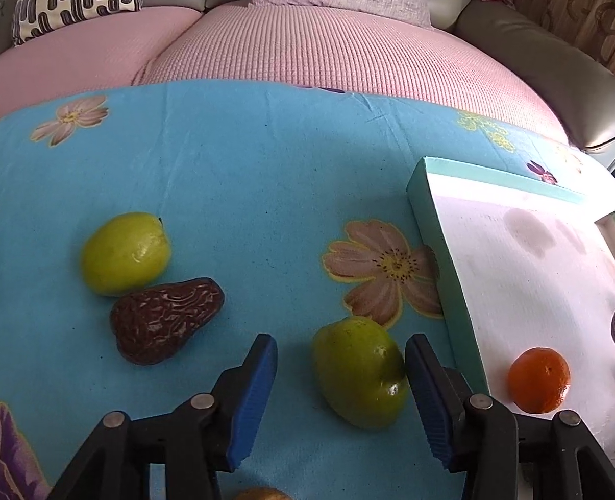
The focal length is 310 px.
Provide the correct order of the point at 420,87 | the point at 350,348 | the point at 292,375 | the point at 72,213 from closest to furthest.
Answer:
1. the point at 350,348
2. the point at 292,375
3. the point at 72,213
4. the point at 420,87

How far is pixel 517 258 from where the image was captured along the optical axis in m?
0.188

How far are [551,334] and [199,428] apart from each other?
0.207 metres

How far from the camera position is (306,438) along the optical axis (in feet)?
0.376

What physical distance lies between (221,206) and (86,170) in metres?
0.116

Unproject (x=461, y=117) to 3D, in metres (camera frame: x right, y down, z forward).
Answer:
(0.171, -0.153, 0.302)

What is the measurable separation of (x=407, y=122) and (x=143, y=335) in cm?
26.9

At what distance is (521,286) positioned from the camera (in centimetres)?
17.3

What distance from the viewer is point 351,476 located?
10.6cm

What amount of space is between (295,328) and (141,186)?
0.134 metres

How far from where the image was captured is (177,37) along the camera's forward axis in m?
0.485

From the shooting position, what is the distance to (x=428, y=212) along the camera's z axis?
16.8cm

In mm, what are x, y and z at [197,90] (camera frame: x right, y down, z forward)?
(-104, -146, 251)

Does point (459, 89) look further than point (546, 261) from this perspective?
Yes

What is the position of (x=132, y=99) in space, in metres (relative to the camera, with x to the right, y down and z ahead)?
(-0.167, -0.140, 0.237)

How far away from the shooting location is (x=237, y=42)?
1.141 feet

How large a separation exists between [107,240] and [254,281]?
7.7cm

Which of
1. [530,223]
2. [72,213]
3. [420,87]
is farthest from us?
[420,87]

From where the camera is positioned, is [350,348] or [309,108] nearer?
[350,348]

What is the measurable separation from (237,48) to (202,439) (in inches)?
16.28

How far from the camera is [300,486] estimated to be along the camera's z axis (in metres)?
0.102

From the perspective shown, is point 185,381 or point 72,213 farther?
point 72,213

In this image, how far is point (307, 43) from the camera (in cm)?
35.5
